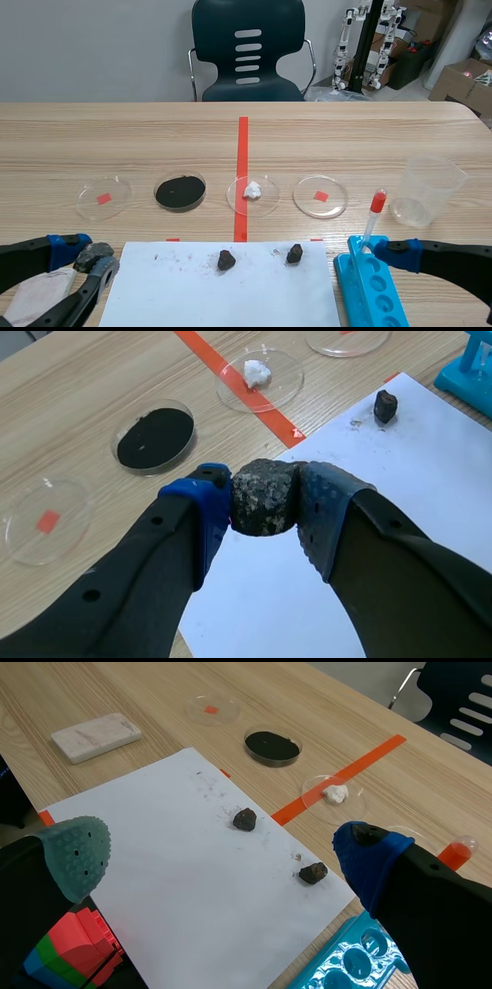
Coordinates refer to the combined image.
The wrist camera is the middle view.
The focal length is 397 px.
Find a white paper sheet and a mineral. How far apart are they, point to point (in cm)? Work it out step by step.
White paper sheet: pixel (426, 486), depth ≈ 31.2 cm
Mineral: pixel (260, 492), depth ≈ 13.5 cm
Offset in the image plane ≈ 14.6 cm
Depth offset = 31.2 - 13.5 = 17.7 cm
Total distance = sqrt(offset in the image plane^2 + depth offset^2) = sqrt(14.6^2 + 17.7^2) = 22.9 cm
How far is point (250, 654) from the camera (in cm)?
27.5
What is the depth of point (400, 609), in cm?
9.1
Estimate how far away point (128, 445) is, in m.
0.40
